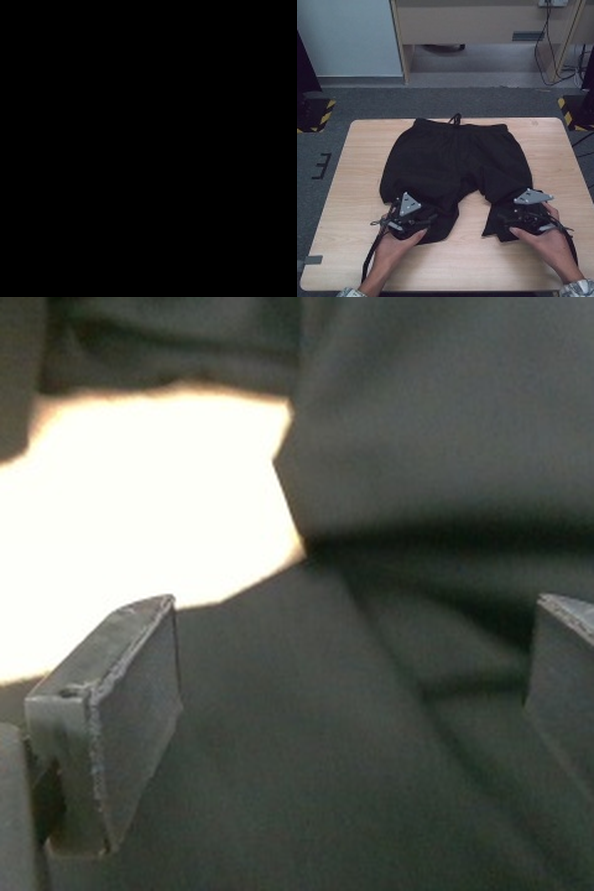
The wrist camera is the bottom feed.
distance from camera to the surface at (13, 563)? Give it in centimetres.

16.3 cm

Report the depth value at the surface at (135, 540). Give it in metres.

0.167 m

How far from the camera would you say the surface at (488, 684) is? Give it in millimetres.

138 mm

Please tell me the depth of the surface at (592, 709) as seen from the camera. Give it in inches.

3.2 in

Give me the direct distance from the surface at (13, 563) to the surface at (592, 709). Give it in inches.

6.2 in

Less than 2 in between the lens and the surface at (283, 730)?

No

